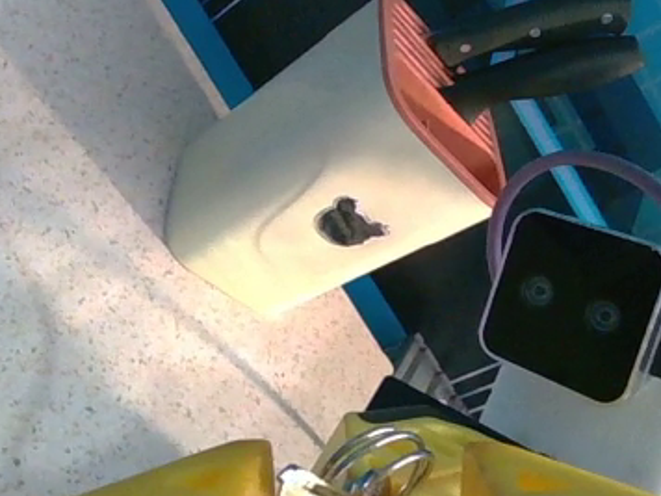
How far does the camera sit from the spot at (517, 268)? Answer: In camera coordinates, the spot at (517, 268) has a depth of 19.5 cm.
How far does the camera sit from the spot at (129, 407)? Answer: In camera coordinates, the spot at (129, 407) has a depth of 42.5 cm.
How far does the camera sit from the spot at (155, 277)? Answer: In camera coordinates, the spot at (155, 277) has a depth of 48.5 cm.
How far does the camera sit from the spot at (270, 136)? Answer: In camera coordinates, the spot at (270, 136) has a depth of 46.1 cm.
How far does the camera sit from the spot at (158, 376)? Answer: In camera coordinates, the spot at (158, 376) has a depth of 45.2 cm.
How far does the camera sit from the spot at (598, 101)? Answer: In camera coordinates, the spot at (598, 101) has a depth of 58.3 cm.
